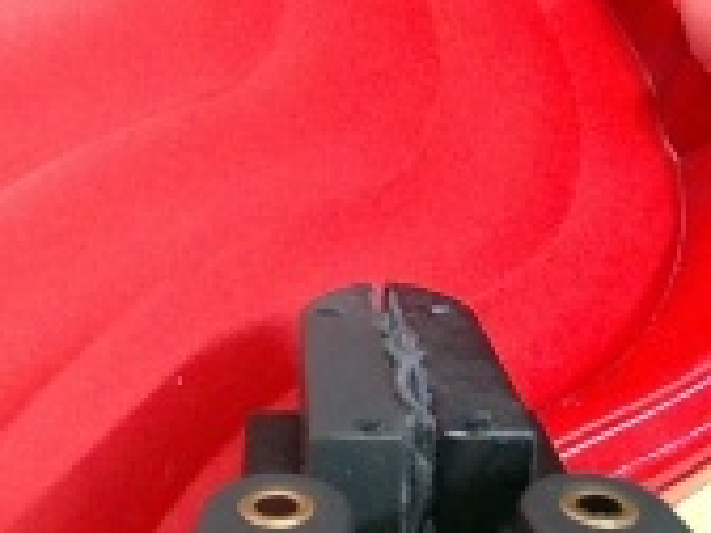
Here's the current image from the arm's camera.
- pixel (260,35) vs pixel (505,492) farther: Pixel (260,35).
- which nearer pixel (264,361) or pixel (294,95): Pixel (264,361).
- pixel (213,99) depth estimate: 0.119 m.
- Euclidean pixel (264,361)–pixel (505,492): 0.031 m.
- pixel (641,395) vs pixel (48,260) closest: Pixel (48,260).
